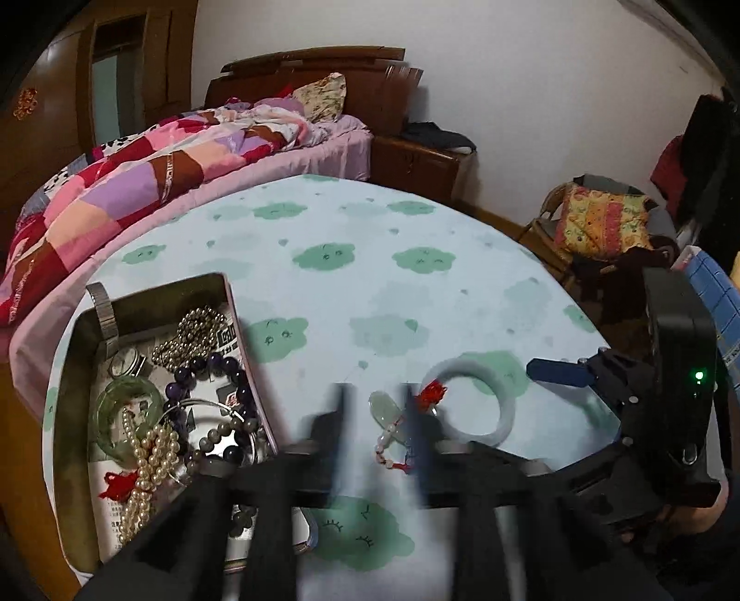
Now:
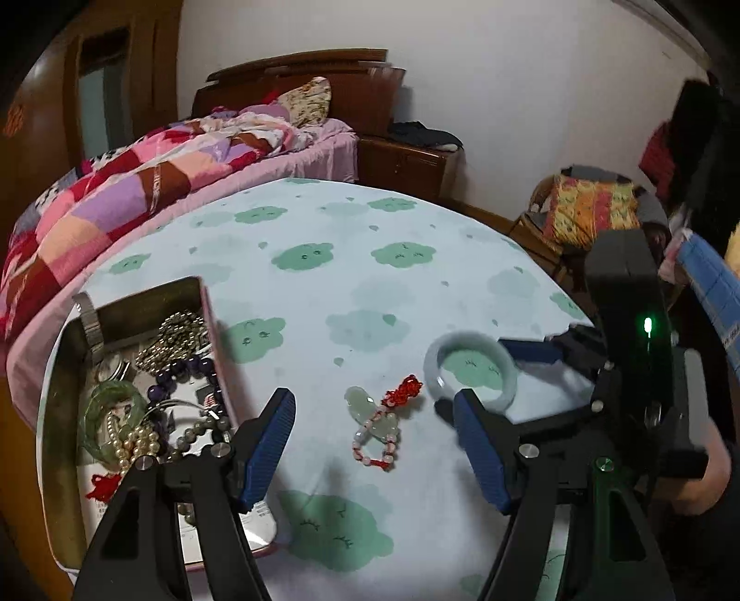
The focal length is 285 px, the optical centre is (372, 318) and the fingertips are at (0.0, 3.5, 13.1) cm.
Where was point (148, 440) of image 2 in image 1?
[169, 440]
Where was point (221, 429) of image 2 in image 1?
[247, 431]
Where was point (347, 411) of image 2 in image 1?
[370, 414]
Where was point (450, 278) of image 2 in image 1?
[469, 286]
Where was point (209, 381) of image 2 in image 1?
[231, 380]
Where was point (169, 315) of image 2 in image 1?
[189, 310]
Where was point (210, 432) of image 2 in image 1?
[233, 433]
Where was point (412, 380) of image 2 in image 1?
[435, 386]
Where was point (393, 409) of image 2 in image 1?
[416, 414]
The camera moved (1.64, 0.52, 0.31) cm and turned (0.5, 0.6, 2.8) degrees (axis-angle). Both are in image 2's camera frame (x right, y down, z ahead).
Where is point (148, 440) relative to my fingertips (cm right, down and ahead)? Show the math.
Match in image 1: (169, 440)
Lens distortion: too large to triangulate
Estimated depth ≈ 11.7 cm
Right of the camera ≈ -13.2 cm
Down from the camera ≈ 7.2 cm
From the fingertips = (right, down, depth) - fingertips = (-13.2, 7.2, 11.7) - (0.0, 3.5, 13.1) = (-13.2, 3.7, -1.4) cm
Between the fingers? no
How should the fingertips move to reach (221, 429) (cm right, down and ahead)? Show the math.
Match in image 1: (247, 431)
Lens distortion: too large to triangulate
Estimated depth ≈ 13.4 cm
Right of the camera ≈ -8.4 cm
Down from the camera ≈ 6.2 cm
From the fingertips = (right, down, depth) - fingertips = (-8.4, 6.2, 13.4) - (0.0, 3.5, 13.1) = (-8.4, 2.7, 0.3) cm
Between the fingers? no
